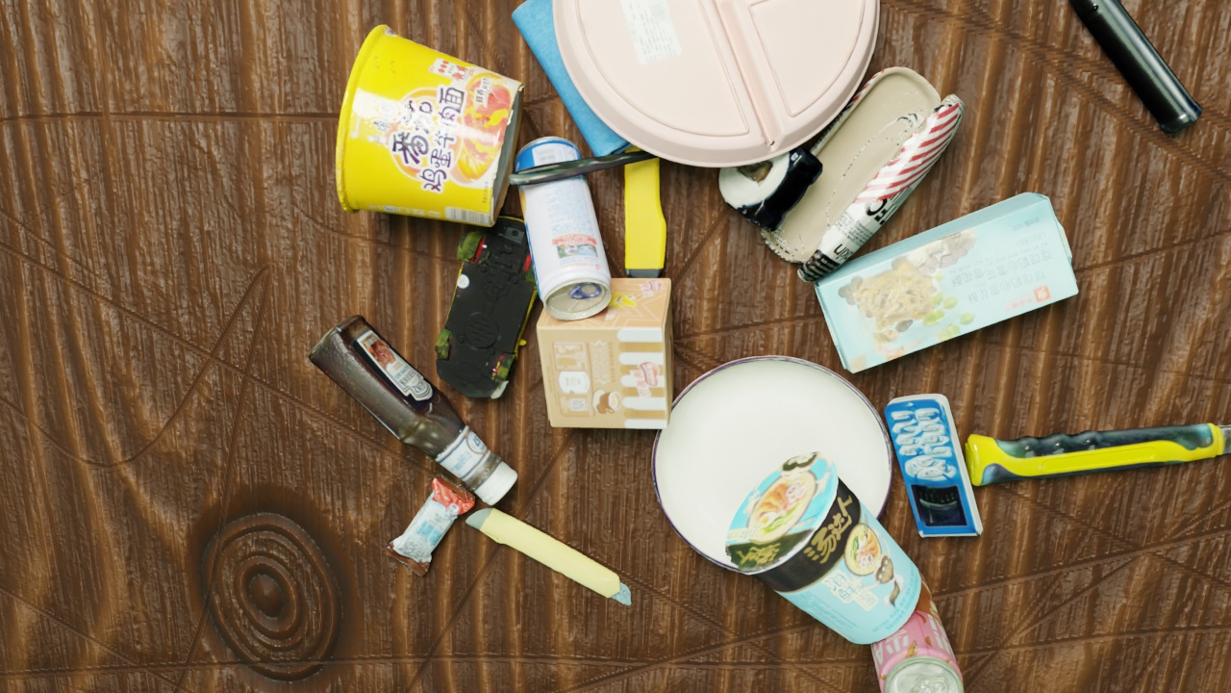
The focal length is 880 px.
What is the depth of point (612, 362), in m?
0.652
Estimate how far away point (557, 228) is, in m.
0.627
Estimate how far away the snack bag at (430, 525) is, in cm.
79.7
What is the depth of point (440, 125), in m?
0.596
